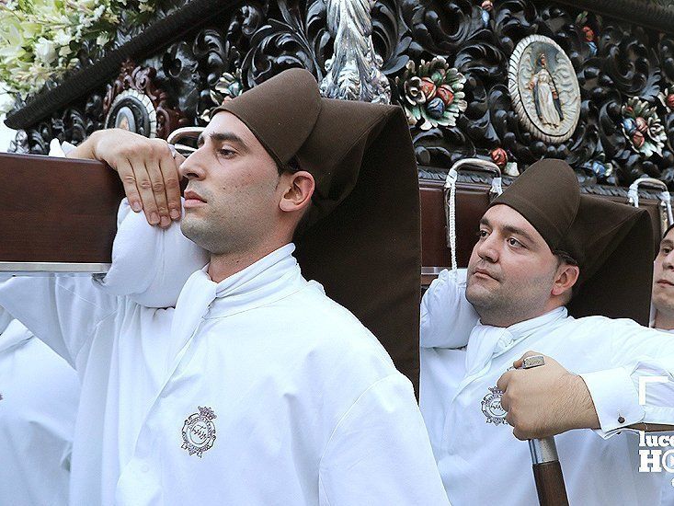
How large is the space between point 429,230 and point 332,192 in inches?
16.7

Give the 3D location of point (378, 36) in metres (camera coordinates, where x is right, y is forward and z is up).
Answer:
(0.09, 2.13, 0.49)

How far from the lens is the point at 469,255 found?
2.27m

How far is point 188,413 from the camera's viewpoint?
4.87 feet

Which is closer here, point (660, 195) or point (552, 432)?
point (552, 432)

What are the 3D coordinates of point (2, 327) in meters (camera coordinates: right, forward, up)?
(-0.75, 2.13, -0.17)

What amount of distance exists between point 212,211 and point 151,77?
3.33 ft

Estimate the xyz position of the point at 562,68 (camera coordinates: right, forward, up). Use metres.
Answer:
(0.61, 2.54, 0.50)

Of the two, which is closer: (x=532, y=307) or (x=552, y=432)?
(x=552, y=432)

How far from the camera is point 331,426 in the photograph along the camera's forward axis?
1446 millimetres

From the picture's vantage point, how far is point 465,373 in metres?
2.34

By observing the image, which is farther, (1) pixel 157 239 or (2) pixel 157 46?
(2) pixel 157 46

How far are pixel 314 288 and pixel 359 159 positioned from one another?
0.80 feet

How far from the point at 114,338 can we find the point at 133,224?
332 mm

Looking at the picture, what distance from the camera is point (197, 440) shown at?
1463 millimetres

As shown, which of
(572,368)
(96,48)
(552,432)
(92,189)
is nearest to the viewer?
(92,189)

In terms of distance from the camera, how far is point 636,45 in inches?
111

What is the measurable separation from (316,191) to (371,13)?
23.3 inches

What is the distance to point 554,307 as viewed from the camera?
239cm

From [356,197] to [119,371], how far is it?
539 millimetres

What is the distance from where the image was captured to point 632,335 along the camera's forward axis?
6.96ft

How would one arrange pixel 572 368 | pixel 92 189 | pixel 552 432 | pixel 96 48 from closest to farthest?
pixel 92 189
pixel 552 432
pixel 572 368
pixel 96 48

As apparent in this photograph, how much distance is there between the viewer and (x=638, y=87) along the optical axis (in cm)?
281
